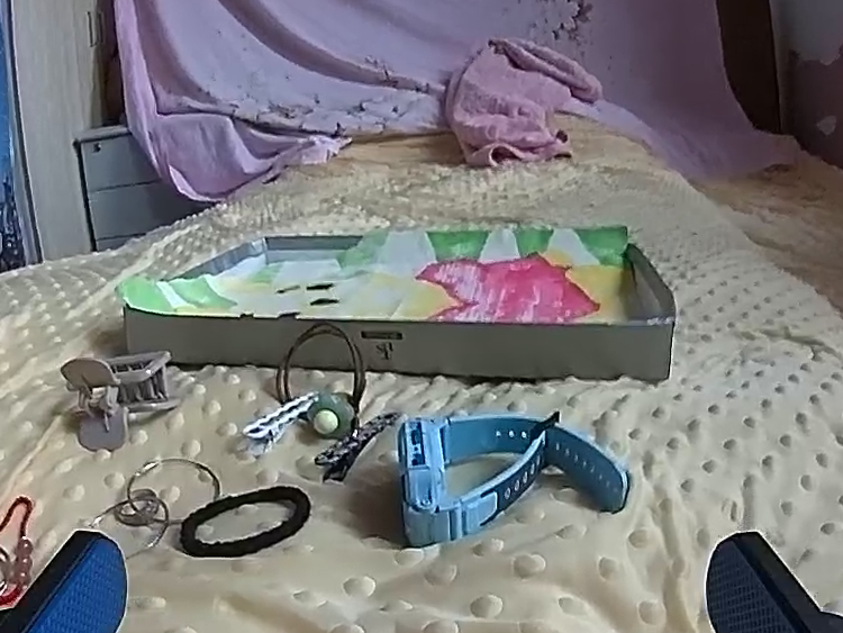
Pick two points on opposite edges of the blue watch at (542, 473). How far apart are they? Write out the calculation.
Physical size ≈ 8.9 cm
Edges: (402, 483), (626, 468)
Size in pixels = √((626 - 402)² + (483 - 468)²) = 225 px
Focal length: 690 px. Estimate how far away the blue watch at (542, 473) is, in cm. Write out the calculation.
Depth = focal length · physical size / size in pixels = 690 · 8.9 / 225 = 27.3 cm
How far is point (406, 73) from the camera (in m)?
1.623
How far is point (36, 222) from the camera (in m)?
1.445
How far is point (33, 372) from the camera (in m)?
0.412
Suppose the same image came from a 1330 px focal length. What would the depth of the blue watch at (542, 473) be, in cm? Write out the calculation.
Depth = focal length · physical size / size in pixels = 1330 · 8.9 / 225 = 52.6 cm
